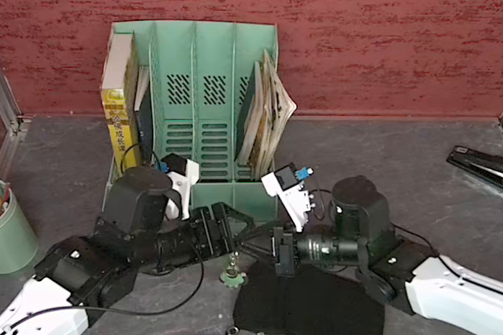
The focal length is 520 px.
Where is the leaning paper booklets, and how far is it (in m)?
(273, 107), 0.951 m
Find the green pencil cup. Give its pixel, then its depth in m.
(6, 243), 0.916 m
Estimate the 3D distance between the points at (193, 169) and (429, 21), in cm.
64.6
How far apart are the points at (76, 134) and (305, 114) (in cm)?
54.3
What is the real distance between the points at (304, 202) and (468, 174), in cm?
58.1
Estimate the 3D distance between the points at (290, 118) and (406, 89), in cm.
39.6
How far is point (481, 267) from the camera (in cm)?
99.4
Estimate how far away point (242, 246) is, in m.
0.76
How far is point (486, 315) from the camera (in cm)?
53.3
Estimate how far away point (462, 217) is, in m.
1.07
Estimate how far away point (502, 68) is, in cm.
116.4
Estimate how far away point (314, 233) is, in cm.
71.3
